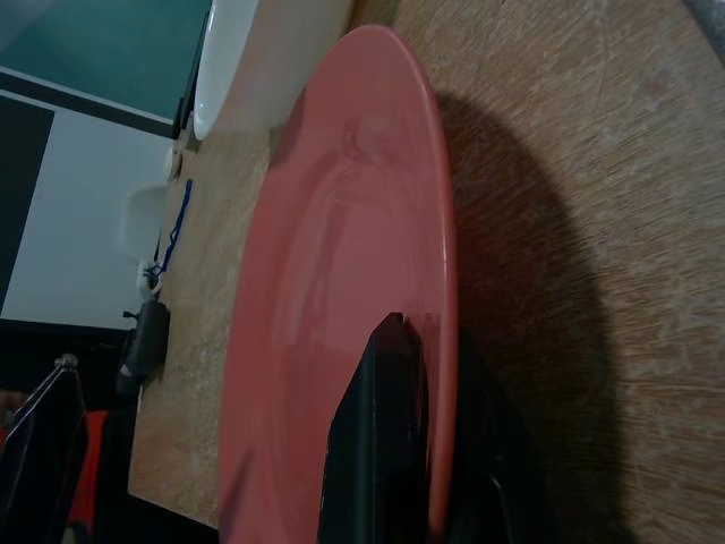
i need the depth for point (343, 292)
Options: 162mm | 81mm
162mm
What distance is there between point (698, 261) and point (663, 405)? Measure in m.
0.025m
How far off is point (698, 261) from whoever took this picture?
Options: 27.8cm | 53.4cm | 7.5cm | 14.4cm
7.5cm
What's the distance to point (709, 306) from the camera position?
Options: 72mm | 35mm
72mm
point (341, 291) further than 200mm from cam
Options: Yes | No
No
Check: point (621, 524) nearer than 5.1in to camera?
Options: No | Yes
Yes
